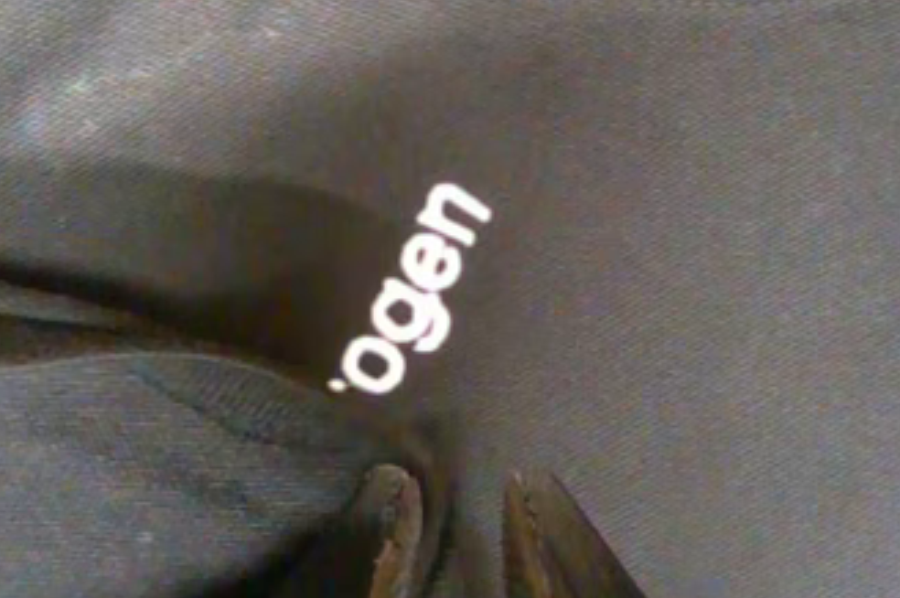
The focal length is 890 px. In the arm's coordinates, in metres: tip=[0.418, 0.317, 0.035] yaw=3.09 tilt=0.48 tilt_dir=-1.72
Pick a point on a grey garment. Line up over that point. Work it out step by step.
Grey garment: pixel (835, 4)
Spot straight below the gripper: (444, 438)
Offset right in the picture ≈ 0.061 m
Offset up in the picture ≈ 0.067 m
Picture right, in the arm's axes = (cos(yaw), sin(yaw)) = (cos(3.09), sin(3.09)) = (-0.999, 0.052)
Picture up, in the arm's axes = (-sin(yaw), cos(yaw)) = (-0.052, -0.999)
Move = offset right · picture right + offset up · picture up = 0.061 · (-0.999, 0.052) + 0.067 · (-0.052, -0.999) = (-0.064, -0.064) m
Target = tip + move = (0.418, 0.317) + (-0.064, -0.064) = (0.354, 0.253) m
Length of the move = √((-0.064)² + (-0.064)²) = 0.091 m
Lined up already (within 0.02 m)? 0.091 ≥ 0.02, so no
